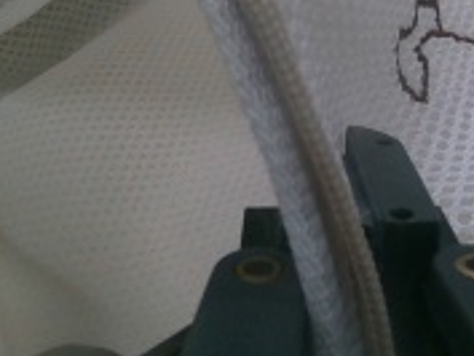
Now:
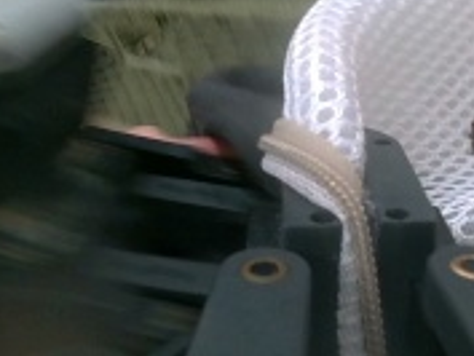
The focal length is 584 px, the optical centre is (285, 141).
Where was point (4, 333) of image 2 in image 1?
out of view
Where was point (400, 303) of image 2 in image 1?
on the gripper
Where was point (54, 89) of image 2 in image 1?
out of view
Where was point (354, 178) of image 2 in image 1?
moved
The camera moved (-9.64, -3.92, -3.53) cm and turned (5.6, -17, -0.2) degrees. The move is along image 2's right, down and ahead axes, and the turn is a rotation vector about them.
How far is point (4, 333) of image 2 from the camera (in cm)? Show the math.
Same point in image 1: out of view, so can't triangulate
Estimated depth ~ 13.0 cm
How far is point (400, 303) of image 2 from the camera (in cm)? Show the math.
Same point in image 1: it moves with the camera, so can't triangulate
Estimated depth ~ 8.1 cm
